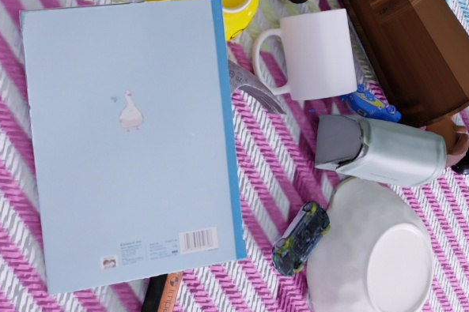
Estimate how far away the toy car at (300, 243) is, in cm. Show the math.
Edge pixels: (323, 207), (278, 273)
Physical size ≈ 8.7 cm
Size in pixels = √((323 − 278)² + (273 − 207)²) = 80 px
Focal length ≈ 730 px
Depth = focal length × physical size ÷ size in pixels = 730 × 8.7 ÷ 80 = 79.4 cm
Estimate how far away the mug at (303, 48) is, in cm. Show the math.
Edge pixels: (252, 63), (352, 49)
Physical size ≈ 11.1 cm
Size in pixels = √((352 − 252)² + (63 − 49)²) = 101 px
Depth = focal length × physical size ÷ size in pixels = 730 × 11.1 ÷ 101 = 80.2 cm
